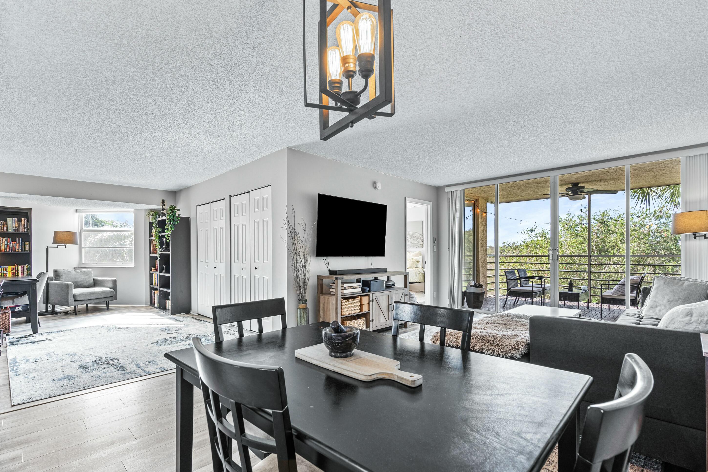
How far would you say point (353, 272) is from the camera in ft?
16.3

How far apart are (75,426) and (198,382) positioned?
1.75m

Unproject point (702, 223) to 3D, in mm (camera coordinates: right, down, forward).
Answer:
(3773, -139, 3855)

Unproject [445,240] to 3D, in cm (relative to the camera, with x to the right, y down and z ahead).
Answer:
(176, 8, 689)

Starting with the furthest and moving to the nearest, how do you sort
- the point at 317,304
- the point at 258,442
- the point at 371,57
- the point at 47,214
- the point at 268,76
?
the point at 47,214
the point at 317,304
the point at 268,76
the point at 371,57
the point at 258,442

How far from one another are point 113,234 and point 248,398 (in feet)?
28.7

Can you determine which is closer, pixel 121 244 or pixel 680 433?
pixel 680 433

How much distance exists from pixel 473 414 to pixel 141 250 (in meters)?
8.55

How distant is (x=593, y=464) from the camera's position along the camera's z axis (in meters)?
0.66

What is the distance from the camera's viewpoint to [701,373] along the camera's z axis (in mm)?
1752

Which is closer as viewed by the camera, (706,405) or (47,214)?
(706,405)

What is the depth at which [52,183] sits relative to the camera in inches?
231

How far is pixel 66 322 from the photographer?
5.89 metres

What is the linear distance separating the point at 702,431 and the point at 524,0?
7.66ft

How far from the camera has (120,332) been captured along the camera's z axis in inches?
199

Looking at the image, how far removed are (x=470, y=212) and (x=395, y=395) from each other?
20.0ft

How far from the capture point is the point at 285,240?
455 cm

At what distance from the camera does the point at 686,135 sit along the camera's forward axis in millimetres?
3987

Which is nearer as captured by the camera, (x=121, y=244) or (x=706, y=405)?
(x=706, y=405)

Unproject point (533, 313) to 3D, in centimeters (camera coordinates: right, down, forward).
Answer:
(199, 86, 393)

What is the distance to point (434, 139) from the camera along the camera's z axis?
13.7 feet

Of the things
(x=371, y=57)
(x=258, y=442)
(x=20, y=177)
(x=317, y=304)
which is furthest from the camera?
(x=20, y=177)

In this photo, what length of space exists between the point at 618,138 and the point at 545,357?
3.24 metres
